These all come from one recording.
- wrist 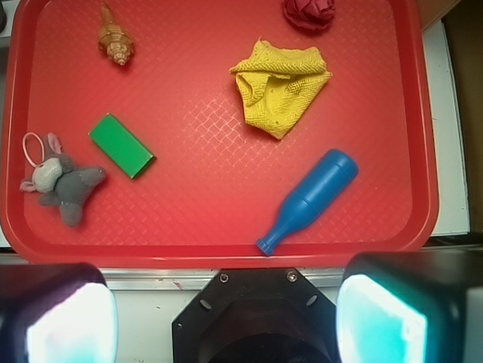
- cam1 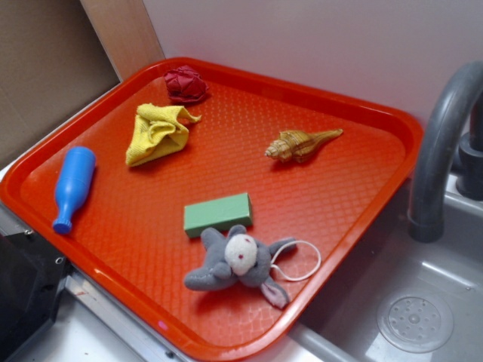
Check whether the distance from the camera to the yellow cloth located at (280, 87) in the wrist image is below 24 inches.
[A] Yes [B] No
[A]
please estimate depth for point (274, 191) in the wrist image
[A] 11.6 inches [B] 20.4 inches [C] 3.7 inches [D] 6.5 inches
[A]
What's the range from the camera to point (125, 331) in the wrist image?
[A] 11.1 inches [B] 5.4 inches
[A]
